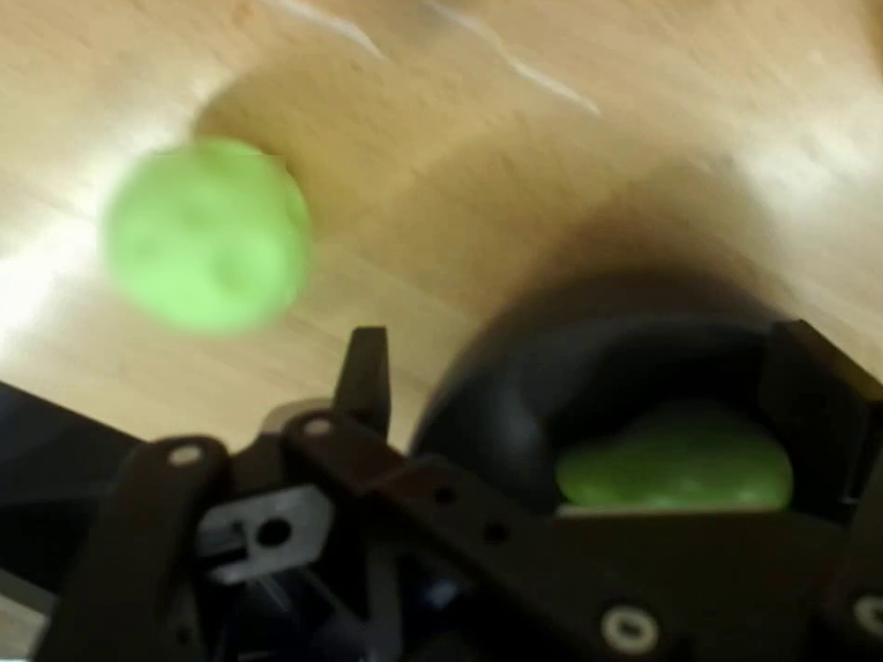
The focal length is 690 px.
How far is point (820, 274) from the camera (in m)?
0.26
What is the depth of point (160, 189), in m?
0.20
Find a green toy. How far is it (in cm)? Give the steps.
Pixel: (209, 226)
Opposite edges: (111, 271), (306, 206)
Size in the image = sqrt((306 - 111)**2 + (271 - 206)**2) = 206 px
Real size ~ 6.2 cm
Depth = focal length * real size / size in the image = 690 * 6.2 / 206 = 20.8 cm
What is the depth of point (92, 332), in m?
0.31
